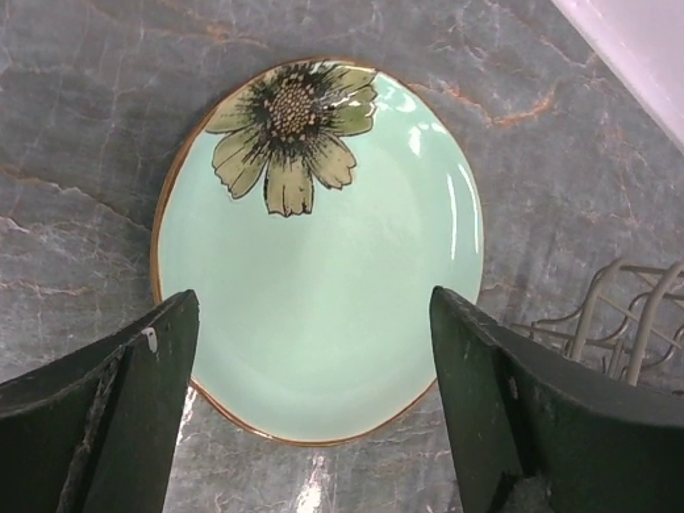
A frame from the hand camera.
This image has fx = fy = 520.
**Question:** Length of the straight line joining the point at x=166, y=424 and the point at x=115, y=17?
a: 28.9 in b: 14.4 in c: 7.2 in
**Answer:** c

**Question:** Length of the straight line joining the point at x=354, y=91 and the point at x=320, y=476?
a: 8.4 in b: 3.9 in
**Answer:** a

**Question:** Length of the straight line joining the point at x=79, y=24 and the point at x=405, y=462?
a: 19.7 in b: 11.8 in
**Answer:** b

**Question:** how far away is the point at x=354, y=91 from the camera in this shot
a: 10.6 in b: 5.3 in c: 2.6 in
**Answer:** a

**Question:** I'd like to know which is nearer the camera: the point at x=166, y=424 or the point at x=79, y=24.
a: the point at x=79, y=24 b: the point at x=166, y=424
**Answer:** b

